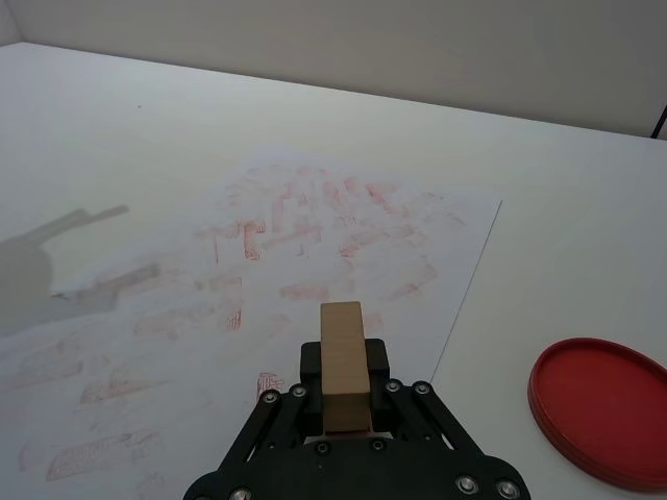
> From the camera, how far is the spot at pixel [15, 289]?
0.235 m
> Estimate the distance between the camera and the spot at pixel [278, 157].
0.324 m
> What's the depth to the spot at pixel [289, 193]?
0.287 m
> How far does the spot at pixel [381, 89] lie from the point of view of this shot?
0.452 m
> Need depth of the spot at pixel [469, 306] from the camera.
0.213 m
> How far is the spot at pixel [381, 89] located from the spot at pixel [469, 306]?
0.317 m
